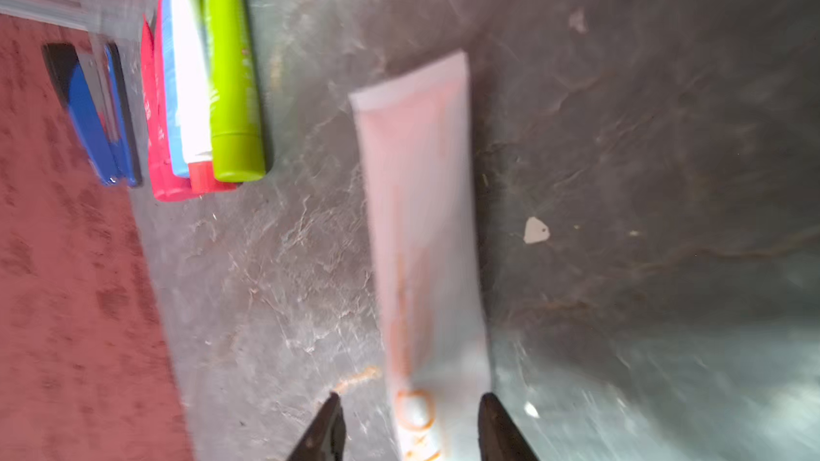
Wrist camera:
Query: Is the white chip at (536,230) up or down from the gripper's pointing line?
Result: up
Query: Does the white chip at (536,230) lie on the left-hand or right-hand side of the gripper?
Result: right
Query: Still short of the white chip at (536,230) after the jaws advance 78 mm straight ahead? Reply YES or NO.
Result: NO
